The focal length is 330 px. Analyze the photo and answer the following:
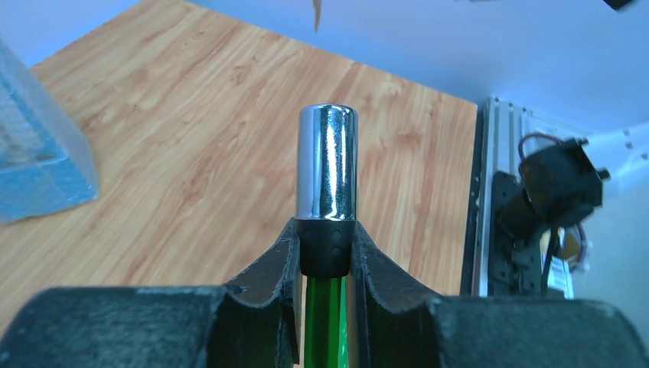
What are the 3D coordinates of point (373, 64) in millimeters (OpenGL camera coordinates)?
(91, 256, -692)

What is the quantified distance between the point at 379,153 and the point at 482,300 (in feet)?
1.648

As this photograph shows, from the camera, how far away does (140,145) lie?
0.460 meters

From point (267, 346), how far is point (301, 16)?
72.2cm

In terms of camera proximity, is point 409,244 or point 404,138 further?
point 404,138

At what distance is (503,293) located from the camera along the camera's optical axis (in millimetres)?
423

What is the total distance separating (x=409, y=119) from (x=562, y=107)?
31.7 cm

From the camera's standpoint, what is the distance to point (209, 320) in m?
0.032

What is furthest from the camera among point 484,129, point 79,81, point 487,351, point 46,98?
point 484,129

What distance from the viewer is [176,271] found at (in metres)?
0.370

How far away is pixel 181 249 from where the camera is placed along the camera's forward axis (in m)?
0.385

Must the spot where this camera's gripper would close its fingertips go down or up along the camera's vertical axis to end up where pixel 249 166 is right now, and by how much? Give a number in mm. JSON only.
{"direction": "up", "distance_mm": 46}

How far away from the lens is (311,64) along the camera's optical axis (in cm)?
63.4

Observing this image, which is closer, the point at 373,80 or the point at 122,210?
the point at 122,210

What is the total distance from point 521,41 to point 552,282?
16.12 inches

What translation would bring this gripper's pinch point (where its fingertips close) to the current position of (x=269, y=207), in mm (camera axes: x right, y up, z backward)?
(-80, -9, -289)

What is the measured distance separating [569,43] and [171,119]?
664 mm

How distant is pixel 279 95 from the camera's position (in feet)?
1.862

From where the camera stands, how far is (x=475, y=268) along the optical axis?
44.2 cm

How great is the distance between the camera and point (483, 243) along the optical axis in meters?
0.460

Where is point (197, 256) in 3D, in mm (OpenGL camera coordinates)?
(-154, -80, -383)

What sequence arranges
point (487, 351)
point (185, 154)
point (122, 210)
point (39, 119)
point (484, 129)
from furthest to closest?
point (484, 129) → point (185, 154) → point (122, 210) → point (39, 119) → point (487, 351)

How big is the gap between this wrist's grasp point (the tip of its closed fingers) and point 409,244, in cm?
31.7

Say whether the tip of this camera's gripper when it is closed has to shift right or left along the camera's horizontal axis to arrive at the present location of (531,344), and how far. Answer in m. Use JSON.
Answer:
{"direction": "right", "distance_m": 0.020}

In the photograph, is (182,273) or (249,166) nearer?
(182,273)

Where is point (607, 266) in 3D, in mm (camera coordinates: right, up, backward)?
(402, -115, -475)

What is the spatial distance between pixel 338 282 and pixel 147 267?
0.328 m
